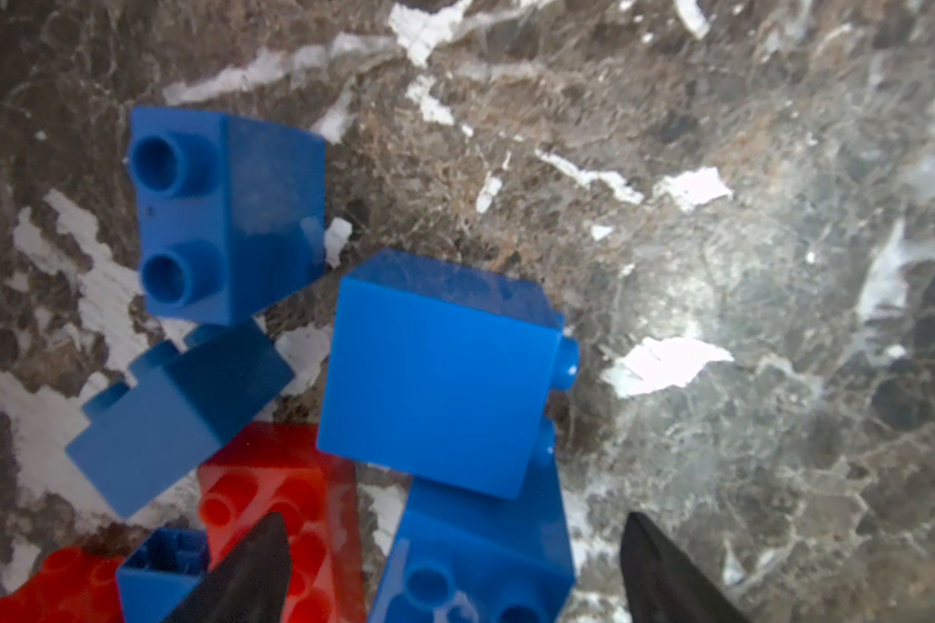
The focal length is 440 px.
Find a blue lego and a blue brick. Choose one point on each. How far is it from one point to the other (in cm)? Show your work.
Blue lego: at (451, 350), depth ≈ 7.6 cm
Blue brick: at (163, 424), depth ≈ 8.6 cm
Offset across the image ≈ 5.8 cm
Depth offset = 8.6 - 7.6 = 1.0 cm
Distance = sqrt(offset across the image^2 + depth offset^2) = sqrt(5.8^2 + 1.0^2) = 5.9 cm
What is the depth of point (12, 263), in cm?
12.0
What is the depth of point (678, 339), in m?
0.10
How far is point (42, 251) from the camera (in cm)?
11.8
